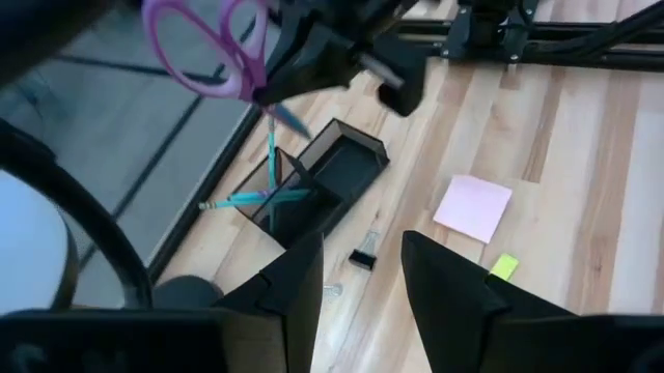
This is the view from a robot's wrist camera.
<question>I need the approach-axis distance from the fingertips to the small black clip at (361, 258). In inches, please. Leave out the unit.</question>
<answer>11.7</answer>
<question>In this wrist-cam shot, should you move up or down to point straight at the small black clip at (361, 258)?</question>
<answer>down</answer>
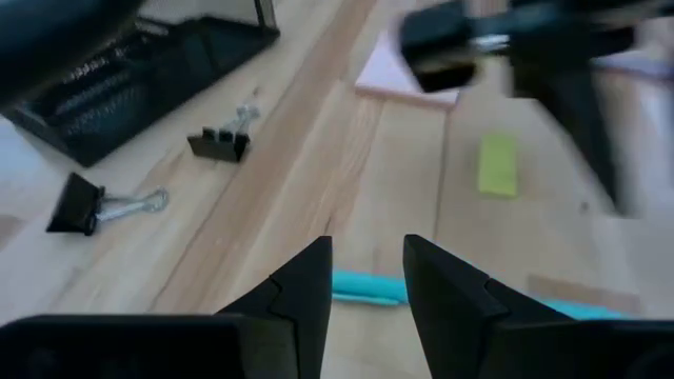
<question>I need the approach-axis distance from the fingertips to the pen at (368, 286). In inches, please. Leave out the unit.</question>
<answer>1.2</answer>
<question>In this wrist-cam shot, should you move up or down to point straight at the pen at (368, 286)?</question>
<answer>down</answer>
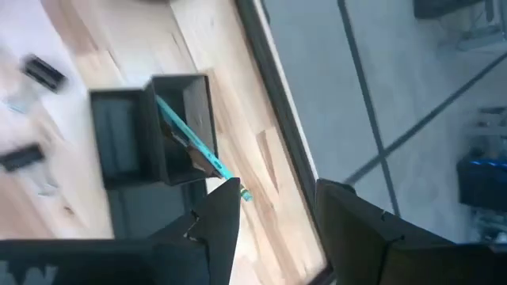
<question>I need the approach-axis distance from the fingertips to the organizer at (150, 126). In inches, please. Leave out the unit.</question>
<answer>7.0</answer>
